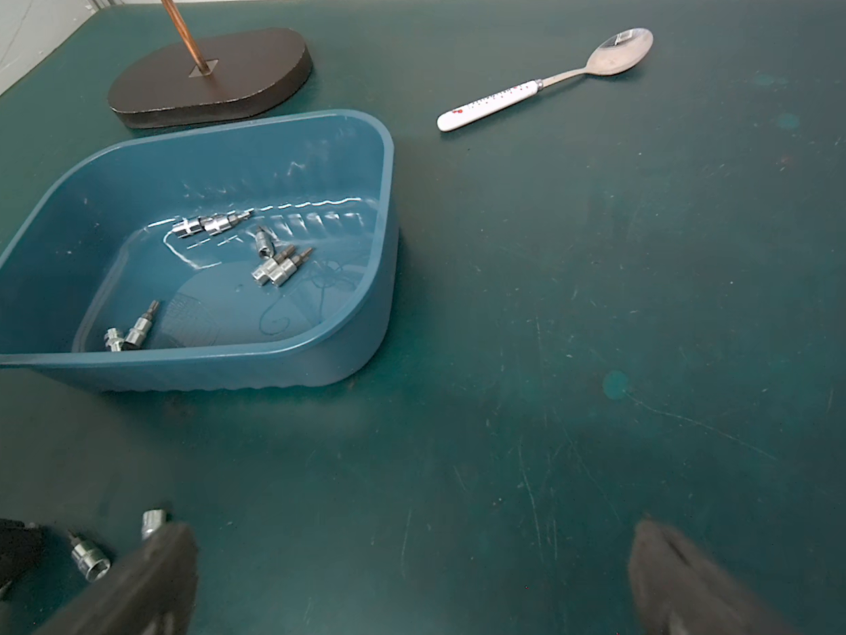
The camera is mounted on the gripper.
[request] With the camera turning leftward, would whatever is at the centre of the current view leave the shot later or earlier than the blue storage box at (x=95, y=258)?
[reply] Earlier.
[request] To hide the part of the blue storage box at (x=95, y=258), which half of the photo should you cover, the right or left?
[reply] Left.
